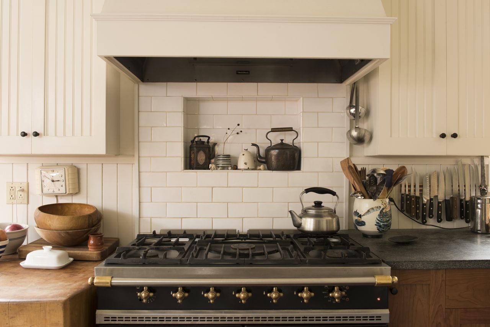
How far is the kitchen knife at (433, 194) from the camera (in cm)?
194.7
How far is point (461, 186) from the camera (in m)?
1.97
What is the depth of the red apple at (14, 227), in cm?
173.7
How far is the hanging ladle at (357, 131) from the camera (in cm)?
182.8
